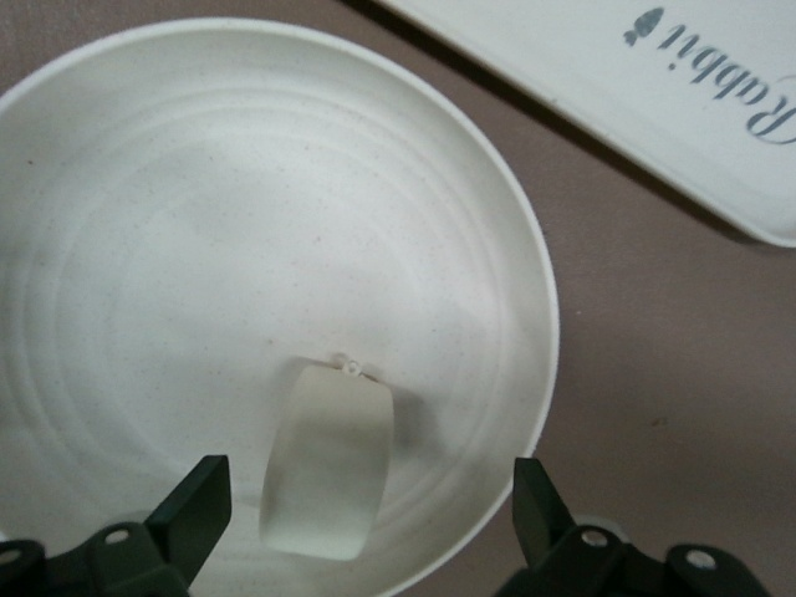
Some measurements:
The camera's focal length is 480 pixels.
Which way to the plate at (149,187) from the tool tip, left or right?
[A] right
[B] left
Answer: B
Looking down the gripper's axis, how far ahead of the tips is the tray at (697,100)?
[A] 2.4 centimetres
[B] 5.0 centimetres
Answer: A
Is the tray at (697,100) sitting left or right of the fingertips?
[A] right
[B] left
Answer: A
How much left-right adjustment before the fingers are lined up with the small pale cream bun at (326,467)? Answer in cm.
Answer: 1.2 centimetres left.
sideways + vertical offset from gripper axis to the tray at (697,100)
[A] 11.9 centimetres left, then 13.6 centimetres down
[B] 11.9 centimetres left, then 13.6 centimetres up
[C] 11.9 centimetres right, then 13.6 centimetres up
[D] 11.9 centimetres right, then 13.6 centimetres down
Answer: C
